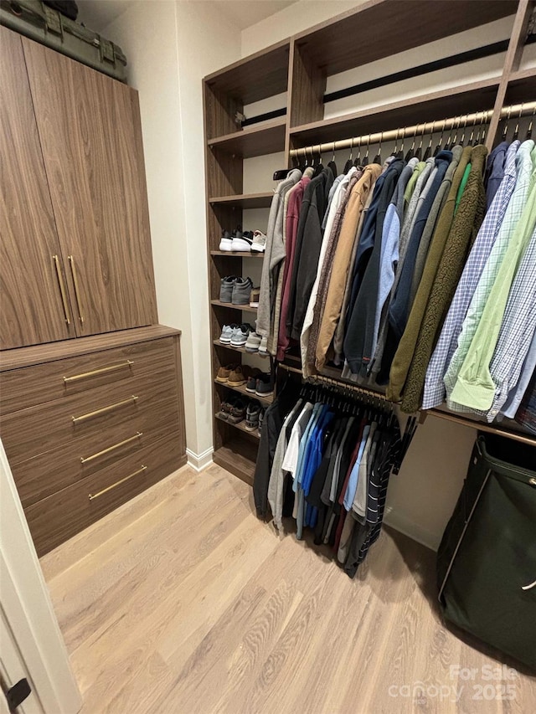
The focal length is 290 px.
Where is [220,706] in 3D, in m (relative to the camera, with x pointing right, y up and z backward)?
(-0.16, -1.17, -0.97)

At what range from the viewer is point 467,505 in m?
1.08

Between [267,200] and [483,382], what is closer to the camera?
[483,382]

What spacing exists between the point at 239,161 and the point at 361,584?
2.34 metres

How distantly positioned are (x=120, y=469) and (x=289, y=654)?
117cm

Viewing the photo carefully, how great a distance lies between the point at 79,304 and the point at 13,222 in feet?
1.36

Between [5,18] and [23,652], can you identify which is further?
[5,18]

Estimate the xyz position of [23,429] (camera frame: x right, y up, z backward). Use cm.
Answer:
(-104, -31, -123)

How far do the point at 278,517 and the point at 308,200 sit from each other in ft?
4.92

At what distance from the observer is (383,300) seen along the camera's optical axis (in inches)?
36.0

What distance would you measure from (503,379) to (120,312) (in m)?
1.77

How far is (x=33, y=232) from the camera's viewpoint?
1303 mm

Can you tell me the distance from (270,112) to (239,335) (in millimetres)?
1221

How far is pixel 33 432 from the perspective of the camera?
1266mm

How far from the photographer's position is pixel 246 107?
1682mm

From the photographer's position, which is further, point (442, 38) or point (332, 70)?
point (332, 70)

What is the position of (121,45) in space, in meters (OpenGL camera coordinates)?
(-0.78, 1.65, -1.54)

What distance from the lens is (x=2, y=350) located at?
51.6 inches

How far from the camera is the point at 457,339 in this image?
2.77 feet

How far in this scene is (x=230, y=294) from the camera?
1.69m

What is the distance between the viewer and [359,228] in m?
0.98
